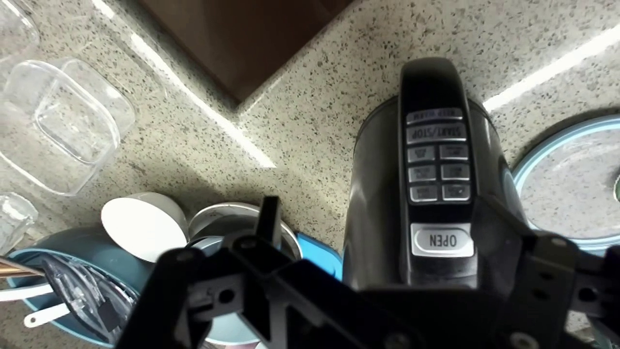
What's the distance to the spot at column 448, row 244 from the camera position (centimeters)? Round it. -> That's 18cm.
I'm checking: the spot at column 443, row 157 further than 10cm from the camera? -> Yes.
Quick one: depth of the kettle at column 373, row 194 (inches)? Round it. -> The camera is 11in from the kettle at column 373, row 194.
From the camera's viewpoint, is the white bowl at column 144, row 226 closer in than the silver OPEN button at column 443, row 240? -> No.
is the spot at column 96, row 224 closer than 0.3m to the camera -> No.
